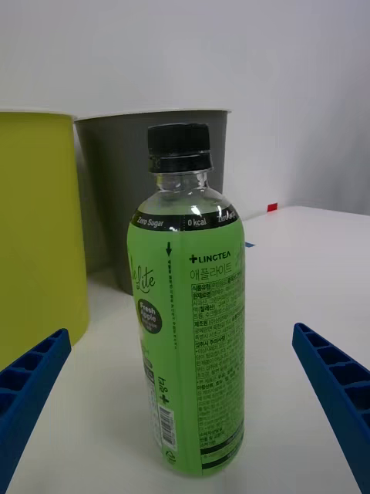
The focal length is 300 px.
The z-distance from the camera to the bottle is 5.7 in.
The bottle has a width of 2.3 in.
